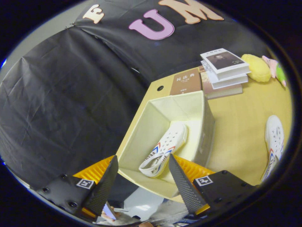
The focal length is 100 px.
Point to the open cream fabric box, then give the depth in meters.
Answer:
[141,132], 0.334 meters

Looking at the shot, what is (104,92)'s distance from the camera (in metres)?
0.791

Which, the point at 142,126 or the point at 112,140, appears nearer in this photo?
the point at 142,126

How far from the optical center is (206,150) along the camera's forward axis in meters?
0.219

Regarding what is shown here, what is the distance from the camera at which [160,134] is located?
15.57 inches

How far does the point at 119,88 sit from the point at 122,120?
13.80 inches

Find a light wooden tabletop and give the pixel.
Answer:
(236, 126)

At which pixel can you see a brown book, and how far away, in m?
[186, 83], 0.523 m

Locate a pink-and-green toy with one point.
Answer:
[276, 70]

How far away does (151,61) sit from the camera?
86.8 cm

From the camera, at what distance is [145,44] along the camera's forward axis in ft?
2.386

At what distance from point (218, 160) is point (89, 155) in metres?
0.819

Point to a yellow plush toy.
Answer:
[256, 68]

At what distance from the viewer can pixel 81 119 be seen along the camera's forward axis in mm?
641

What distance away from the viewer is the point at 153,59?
33.57 inches

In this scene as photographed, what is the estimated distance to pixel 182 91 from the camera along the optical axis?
0.496 meters

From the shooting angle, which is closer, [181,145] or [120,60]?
[181,145]

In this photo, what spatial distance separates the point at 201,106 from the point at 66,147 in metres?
0.838

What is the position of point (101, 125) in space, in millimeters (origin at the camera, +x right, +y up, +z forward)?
(-390, -103, 750)

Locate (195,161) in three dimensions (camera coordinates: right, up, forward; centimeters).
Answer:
(8.1, -9.4, 15.1)

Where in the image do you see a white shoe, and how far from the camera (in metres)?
(164,148), 0.303 metres

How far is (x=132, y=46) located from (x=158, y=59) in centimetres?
29.5

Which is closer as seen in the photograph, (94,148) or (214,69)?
(214,69)
